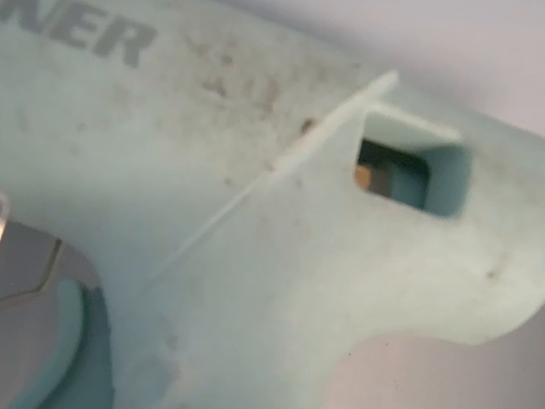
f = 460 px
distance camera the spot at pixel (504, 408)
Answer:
15.0 centimeters
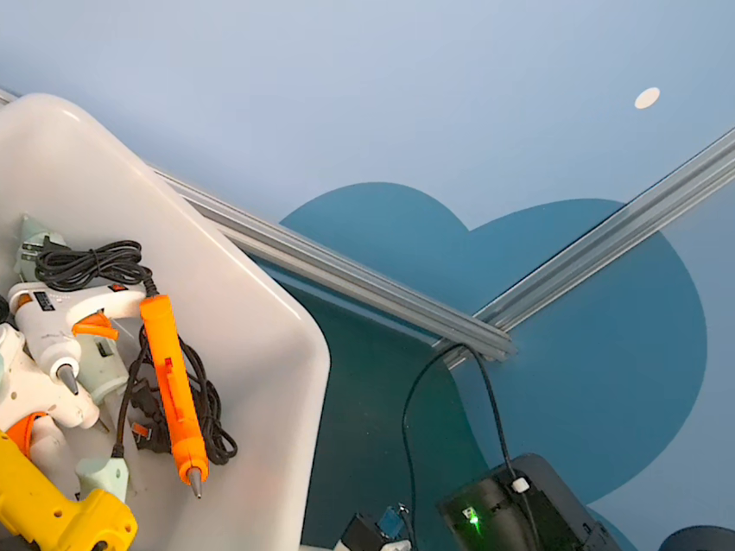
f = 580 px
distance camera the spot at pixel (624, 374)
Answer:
84.7 centimeters
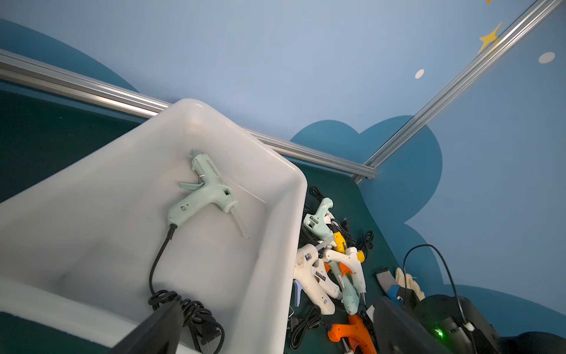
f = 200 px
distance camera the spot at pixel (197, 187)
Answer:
40.2 centimeters
